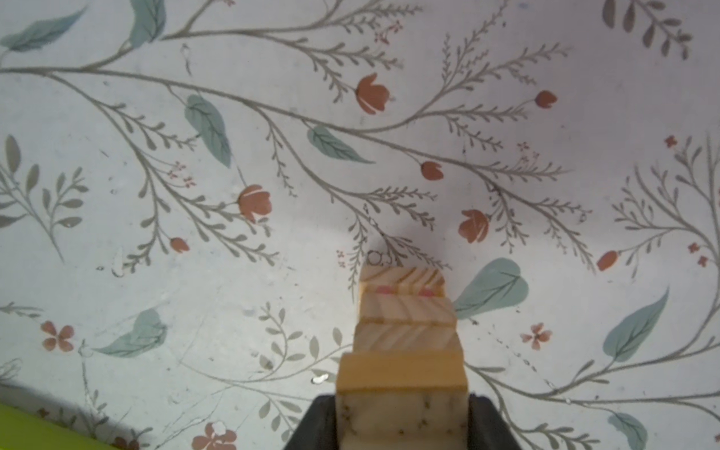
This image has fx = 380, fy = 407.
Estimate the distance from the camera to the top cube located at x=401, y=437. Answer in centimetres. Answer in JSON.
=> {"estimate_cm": 8.7}
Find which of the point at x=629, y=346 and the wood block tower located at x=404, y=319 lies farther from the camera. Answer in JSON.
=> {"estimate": "point at x=629, y=346"}
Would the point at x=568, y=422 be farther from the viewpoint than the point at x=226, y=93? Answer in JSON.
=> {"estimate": true}
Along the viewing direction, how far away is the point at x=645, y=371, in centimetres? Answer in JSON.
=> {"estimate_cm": 14.5}
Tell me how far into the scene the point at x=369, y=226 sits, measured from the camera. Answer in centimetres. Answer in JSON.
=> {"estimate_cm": 13.7}
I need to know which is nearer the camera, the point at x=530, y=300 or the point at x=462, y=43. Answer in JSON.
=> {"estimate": "point at x=462, y=43"}
